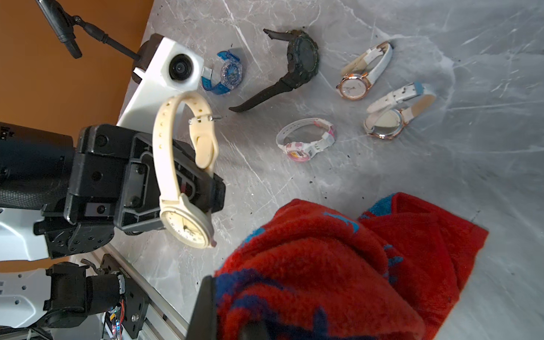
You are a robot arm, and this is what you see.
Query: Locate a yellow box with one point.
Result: Can't see any yellow box.
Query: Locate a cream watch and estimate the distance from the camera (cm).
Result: (164, 167), 12.0 cm
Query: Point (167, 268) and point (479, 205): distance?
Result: Approx. 42.2 cm.
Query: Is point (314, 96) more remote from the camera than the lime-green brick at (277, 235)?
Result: No lime-green brick in this image.
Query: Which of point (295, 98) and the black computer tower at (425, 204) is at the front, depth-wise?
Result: Not in this picture.
